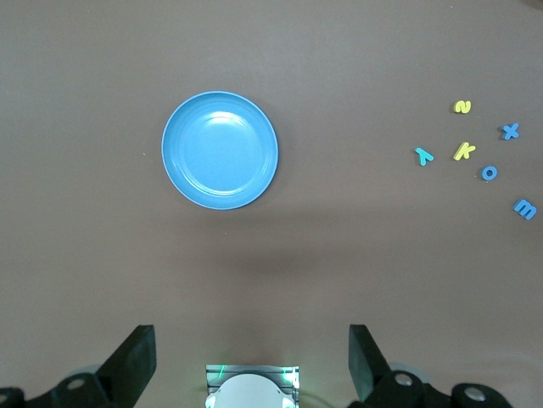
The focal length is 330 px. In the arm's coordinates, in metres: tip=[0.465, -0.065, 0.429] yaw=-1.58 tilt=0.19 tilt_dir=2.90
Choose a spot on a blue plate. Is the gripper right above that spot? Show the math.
Blue plate: pixel (219, 140)
Where the gripper would land: (279, 176)
Error right in the picture ~ -0.101 m
Error up in the picture ~ 0.064 m
Picture right, in the arm's axes = (cos(yaw), sin(yaw)) = (cos(-1.58), sin(-1.58)) = (-0.009, -1.000)
Picture up, in the arm's axes = (-sin(yaw), cos(yaw)) = (1.000, -0.009)
Move = error right * picture right + error up * picture up = -0.101 * (-0.009, -1.000) + 0.064 * (1.000, -0.009) = (0.065, 0.100) m
New position = tip + move = (0.465, -0.065) + (0.065, 0.100) = (0.530, 0.035) m
Distance to move = sqrt(0.065**2 + 0.100**2) = 0.119 m
Lined up (within 0.02 m)? 0.119 >= 0.02, so no
